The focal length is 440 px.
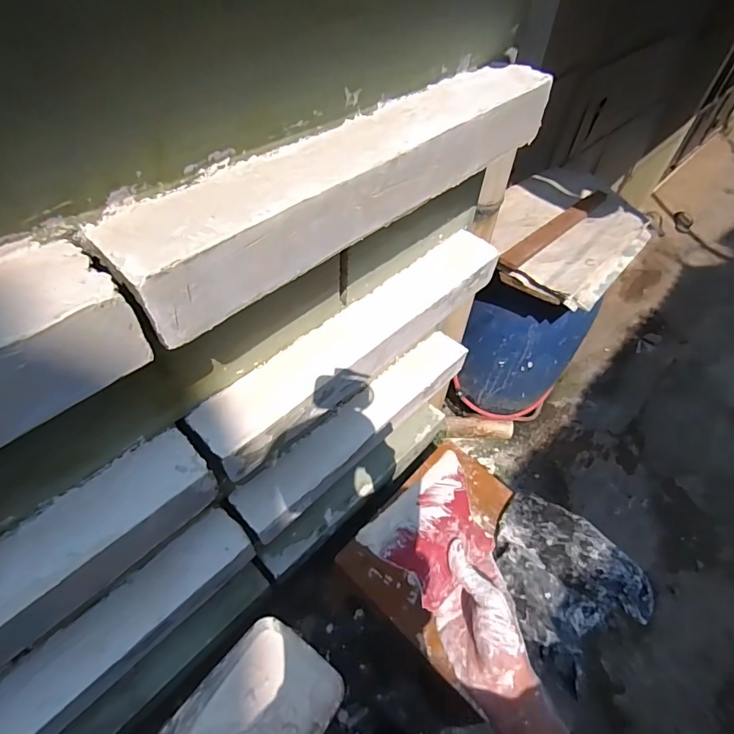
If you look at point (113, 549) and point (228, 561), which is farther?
point (228, 561)

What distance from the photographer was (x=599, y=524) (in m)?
1.702

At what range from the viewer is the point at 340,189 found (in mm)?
415

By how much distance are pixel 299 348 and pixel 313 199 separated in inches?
11.57

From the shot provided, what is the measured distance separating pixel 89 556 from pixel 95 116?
1.368ft

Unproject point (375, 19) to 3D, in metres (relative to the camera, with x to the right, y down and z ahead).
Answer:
(0.009, -0.347, 0.443)

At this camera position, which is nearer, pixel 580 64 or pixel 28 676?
pixel 28 676

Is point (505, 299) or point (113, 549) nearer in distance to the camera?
point (113, 549)

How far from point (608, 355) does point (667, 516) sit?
2.669 feet

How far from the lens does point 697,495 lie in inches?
65.06

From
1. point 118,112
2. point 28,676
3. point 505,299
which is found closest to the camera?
point 118,112

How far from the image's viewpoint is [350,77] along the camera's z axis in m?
0.457

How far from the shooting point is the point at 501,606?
0.388 metres

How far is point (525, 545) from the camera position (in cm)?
109.3

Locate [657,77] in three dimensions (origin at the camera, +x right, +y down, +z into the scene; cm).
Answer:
(127.0, -126.3, 193.5)

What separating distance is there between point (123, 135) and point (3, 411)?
0.221m

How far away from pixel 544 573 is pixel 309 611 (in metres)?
0.734

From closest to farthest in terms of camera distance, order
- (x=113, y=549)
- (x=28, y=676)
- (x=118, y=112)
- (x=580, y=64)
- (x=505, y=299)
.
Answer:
1. (x=118, y=112)
2. (x=113, y=549)
3. (x=28, y=676)
4. (x=505, y=299)
5. (x=580, y=64)

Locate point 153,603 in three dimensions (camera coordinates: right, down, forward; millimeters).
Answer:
(-330, 366, 685)

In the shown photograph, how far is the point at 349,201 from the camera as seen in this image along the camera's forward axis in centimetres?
43.3

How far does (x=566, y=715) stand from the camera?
4.056ft

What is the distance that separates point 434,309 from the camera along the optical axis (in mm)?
734

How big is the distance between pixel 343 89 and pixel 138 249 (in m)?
0.276
